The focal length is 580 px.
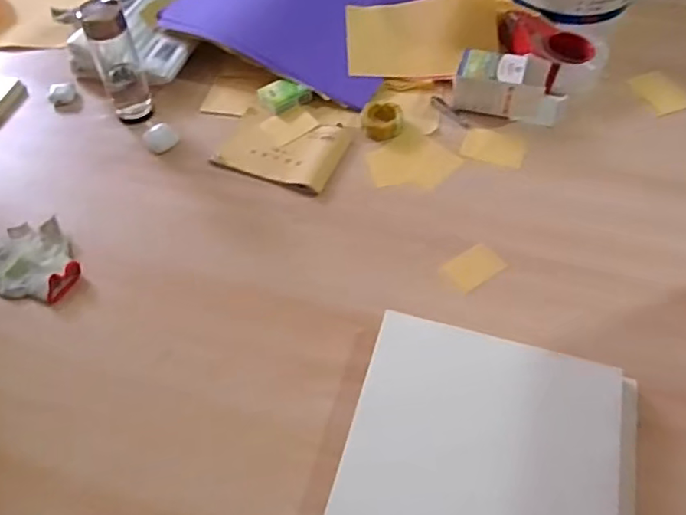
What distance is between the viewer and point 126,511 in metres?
0.60

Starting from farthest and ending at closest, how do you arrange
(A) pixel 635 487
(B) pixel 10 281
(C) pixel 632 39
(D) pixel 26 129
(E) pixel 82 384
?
1. (C) pixel 632 39
2. (D) pixel 26 129
3. (B) pixel 10 281
4. (E) pixel 82 384
5. (A) pixel 635 487

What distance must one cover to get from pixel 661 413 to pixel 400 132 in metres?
0.53

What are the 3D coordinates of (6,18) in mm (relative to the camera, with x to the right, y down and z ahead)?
(-701, -498, 1162)

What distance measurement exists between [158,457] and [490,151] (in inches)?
25.26

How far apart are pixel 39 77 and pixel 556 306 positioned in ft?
3.16

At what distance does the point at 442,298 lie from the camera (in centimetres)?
75.0

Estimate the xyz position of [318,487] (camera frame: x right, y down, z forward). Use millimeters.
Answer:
(-26, 245, 615)

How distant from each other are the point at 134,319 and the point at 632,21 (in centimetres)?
108.3

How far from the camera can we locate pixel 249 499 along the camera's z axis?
2.029 feet

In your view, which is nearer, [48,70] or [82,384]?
[82,384]

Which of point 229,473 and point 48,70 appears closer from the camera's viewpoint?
point 229,473

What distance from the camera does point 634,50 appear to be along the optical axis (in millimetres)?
1186

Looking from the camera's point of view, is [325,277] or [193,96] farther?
[193,96]

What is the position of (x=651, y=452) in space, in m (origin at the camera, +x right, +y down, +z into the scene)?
(0.321, 0.204, 0.628)

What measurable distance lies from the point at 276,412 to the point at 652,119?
29.86 inches

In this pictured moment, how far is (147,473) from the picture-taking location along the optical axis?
63.1 cm

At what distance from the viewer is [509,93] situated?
0.92 m

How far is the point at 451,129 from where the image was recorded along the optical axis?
945 mm

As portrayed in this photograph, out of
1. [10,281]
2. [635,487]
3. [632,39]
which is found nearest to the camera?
[635,487]

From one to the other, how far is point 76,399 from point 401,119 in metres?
0.63

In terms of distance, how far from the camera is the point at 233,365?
2.317 ft

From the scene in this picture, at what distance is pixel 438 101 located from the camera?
3.224 ft
